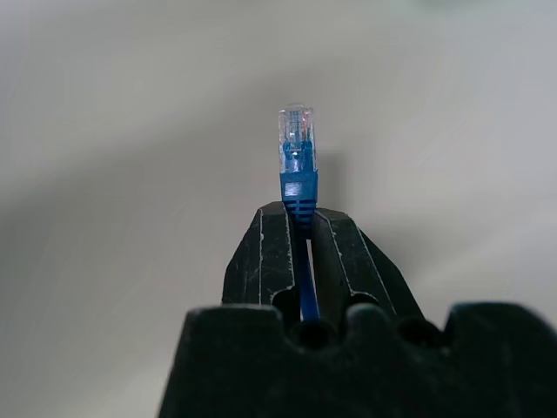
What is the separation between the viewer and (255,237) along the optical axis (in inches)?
3.05

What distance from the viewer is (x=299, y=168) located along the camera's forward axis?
0.110 meters

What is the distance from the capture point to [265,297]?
0.061 meters

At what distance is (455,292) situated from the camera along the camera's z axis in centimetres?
11.8

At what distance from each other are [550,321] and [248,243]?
0.371ft

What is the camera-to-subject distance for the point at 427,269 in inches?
4.69

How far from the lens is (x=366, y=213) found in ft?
0.388

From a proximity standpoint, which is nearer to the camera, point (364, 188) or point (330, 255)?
point (330, 255)

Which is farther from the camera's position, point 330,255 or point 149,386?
point 149,386

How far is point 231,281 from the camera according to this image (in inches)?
2.62

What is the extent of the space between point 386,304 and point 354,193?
62mm

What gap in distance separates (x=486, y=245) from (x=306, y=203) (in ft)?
0.236

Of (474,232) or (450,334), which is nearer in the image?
(450,334)

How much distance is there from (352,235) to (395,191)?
56 millimetres

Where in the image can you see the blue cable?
(299, 188)

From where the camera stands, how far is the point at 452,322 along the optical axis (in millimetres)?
56

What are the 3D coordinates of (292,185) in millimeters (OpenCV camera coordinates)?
(7, -7, 109)

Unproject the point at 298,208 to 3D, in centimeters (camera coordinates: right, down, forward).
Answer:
(0.8, 0.0, 10.8)
